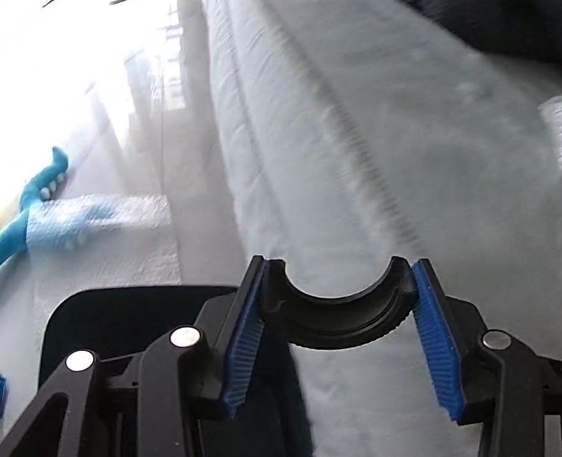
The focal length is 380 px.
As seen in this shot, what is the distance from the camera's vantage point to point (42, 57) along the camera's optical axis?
1023 millimetres

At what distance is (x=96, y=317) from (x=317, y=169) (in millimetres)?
235

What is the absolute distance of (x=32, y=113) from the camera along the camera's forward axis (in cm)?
85.6

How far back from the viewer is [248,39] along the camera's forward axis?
0.322 m

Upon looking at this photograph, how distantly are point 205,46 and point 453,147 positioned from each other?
1050 millimetres

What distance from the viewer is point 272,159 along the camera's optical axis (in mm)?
249

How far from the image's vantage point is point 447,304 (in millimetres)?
91

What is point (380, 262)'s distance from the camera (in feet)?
0.515

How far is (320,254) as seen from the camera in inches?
7.55

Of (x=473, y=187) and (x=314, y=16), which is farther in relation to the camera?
(x=314, y=16)

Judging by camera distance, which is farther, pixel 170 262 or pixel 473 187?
pixel 170 262

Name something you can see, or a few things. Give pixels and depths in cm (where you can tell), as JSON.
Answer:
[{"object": "blue long-handled brush", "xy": [14, 232]}, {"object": "dark teal bin", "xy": [246, 444], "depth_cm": 23.7}]

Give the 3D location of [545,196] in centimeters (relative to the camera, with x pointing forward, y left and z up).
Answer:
(15.3, -13.1, 1.2)

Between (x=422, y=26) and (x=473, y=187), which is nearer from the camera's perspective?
(x=473, y=187)

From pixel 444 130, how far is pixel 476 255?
0.079m

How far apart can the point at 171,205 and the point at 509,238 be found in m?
0.641

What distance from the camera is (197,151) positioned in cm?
78.2

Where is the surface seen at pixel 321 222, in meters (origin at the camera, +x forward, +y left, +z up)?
(0.194, -0.021, 0.003)
